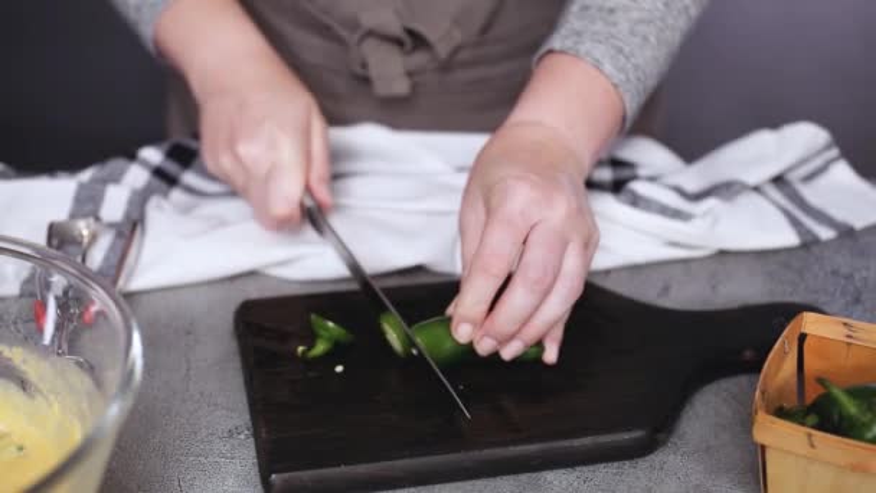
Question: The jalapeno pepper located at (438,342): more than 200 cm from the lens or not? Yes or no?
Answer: no

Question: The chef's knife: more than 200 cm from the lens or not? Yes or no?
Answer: no

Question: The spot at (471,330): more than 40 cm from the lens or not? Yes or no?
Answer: yes

